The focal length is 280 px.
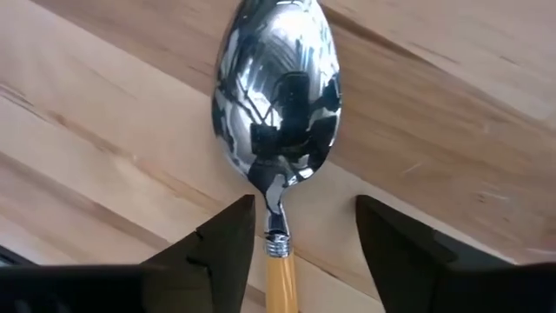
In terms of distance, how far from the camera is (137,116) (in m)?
0.117

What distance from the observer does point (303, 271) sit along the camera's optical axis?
0.133 metres

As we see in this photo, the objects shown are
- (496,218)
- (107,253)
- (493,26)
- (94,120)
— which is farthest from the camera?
(107,253)

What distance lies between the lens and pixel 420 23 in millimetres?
77

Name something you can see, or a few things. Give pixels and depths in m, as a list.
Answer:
- spoon [275, 86]: 0.081 m

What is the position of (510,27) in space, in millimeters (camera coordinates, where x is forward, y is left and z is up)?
(72, -59, 33)

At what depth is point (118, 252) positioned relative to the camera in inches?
6.51

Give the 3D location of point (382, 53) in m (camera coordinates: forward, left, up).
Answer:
(0.083, -0.029, 0.030)

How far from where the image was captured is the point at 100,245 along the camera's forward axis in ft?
0.548

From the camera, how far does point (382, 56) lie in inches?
3.27

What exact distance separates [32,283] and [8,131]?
156 millimetres

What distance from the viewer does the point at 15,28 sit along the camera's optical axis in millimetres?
112

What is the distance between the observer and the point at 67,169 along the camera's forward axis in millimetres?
143

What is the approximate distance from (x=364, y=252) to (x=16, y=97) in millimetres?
166

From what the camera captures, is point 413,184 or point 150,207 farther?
point 150,207

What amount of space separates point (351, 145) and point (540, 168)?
57 mm

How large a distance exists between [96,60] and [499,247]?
16.7cm

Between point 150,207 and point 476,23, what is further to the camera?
point 150,207
